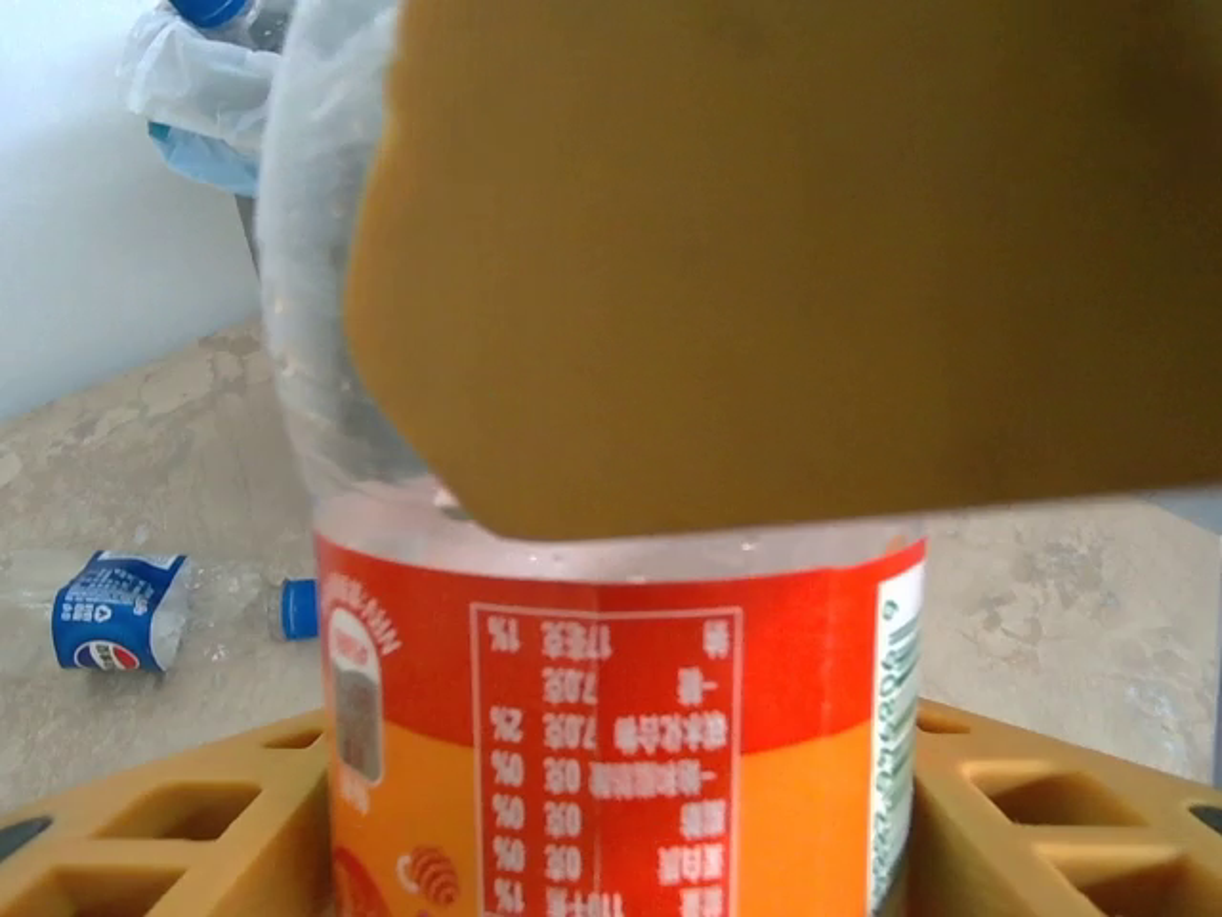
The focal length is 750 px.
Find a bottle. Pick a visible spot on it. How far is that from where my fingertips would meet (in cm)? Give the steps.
Where the fingertips would meet: at (609, 725), depth ≈ 9.4 cm
Bottle: at (79, 610), depth ≈ 33.1 cm
Ahead = object depth − fingertip depth = 33.1 − 9.4 = 23.7 cm
Right of the fingertips ≈ -23.7 cm
Down from the fingertips ≈ 3.6 cm
Total distance = √(ahead² + right² + down²) = √(23.7² + (-23.7)² + 3.6²) = 33.7 cm
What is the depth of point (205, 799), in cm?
7.2
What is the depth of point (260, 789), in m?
0.069
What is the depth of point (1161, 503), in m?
0.574
